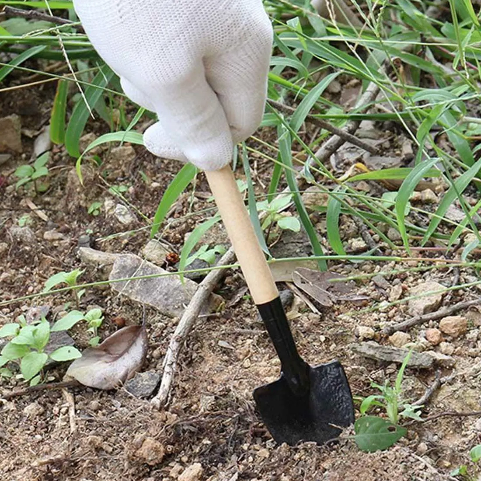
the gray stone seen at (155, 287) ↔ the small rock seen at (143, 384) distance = 3.2 inches
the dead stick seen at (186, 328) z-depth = 29.3 inches
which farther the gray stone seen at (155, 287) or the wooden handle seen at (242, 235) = the gray stone
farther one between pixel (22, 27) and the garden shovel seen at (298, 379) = pixel (22, 27)
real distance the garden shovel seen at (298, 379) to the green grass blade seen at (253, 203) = 4.0 inches
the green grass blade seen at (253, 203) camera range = 28.2 inches
